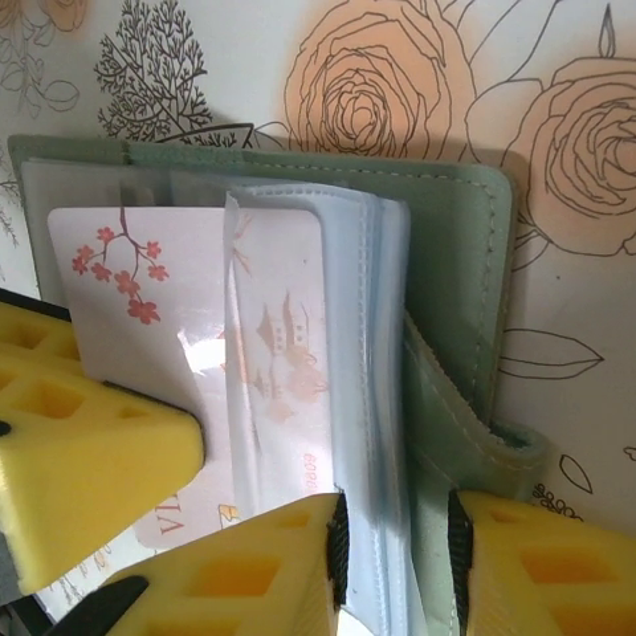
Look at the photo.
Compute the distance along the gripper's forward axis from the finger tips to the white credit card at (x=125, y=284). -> ~2.6 centimetres.
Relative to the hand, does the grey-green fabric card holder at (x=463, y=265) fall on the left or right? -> Right.
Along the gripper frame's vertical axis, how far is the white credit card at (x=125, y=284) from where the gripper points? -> Up by 3.5 centimetres.
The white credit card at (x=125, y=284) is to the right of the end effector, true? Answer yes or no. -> No.
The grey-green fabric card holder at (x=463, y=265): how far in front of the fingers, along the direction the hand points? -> ~0.9 centimetres.
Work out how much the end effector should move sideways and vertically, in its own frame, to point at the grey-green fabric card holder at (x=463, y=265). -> Right by 1.0 centimetres and up by 4.4 centimetres.
